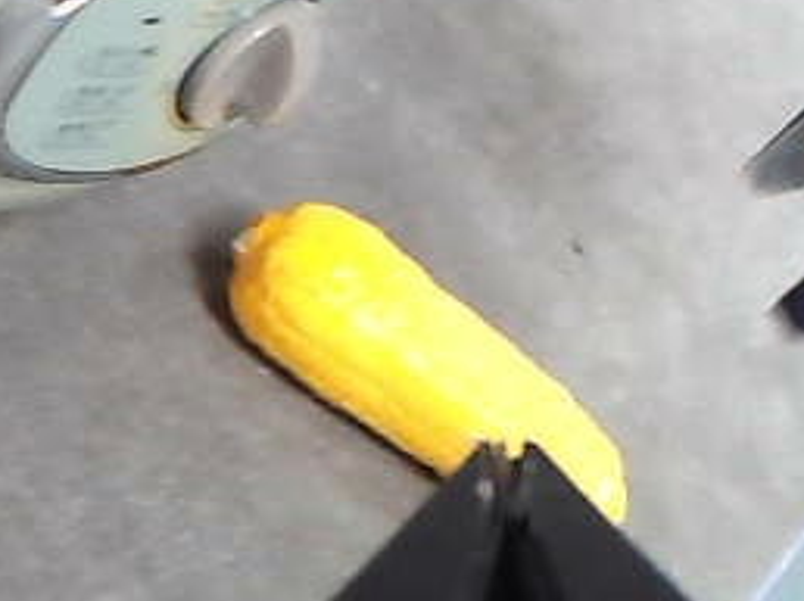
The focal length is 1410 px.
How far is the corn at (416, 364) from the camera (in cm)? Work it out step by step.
Physical size ~ 13.3 cm
Edge pixels: (245, 234), (619, 519)
Size in pixels = sqrt((619 - 245)**2 + (519 - 234)**2) = 470 px
Depth = focal length * physical size / size in pixels = 1410 * 13.3 / 470 = 39.9 cm
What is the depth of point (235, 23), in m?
0.299
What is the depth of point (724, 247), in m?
0.569
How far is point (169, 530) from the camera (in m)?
0.337
